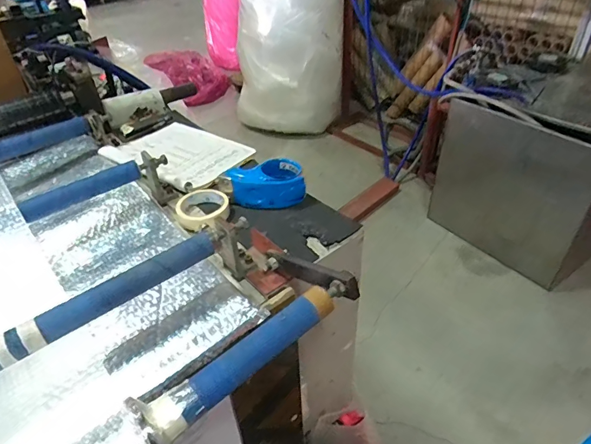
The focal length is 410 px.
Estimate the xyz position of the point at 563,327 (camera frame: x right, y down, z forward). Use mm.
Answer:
(954, 377, 1479)

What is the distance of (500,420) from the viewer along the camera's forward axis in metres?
1.183

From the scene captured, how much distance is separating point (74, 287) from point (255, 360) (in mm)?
366

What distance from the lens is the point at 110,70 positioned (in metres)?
1.114

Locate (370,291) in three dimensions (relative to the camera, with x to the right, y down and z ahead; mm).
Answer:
(249, 227, 1366)

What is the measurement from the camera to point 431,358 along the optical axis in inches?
51.46

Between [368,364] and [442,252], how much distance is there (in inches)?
23.99

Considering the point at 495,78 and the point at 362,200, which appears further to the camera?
the point at 362,200

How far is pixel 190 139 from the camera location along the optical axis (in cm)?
99.3

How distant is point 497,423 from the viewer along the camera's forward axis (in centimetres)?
118.2

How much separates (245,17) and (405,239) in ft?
4.900

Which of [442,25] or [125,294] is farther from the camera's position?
[442,25]

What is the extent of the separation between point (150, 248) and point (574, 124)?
141.0 cm

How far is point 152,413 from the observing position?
0.381 m

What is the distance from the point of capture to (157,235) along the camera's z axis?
0.706 meters

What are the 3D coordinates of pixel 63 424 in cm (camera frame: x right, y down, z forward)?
(-27.0, 23.6, 48.4)

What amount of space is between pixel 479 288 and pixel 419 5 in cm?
155.5

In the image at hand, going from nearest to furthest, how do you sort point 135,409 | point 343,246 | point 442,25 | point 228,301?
point 135,409
point 228,301
point 343,246
point 442,25

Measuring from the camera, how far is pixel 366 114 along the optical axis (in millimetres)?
2717

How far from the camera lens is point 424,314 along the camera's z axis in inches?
55.30

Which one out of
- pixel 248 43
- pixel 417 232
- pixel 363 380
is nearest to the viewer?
pixel 363 380

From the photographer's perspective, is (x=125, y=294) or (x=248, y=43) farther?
(x=248, y=43)

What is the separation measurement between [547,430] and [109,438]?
47.99 inches
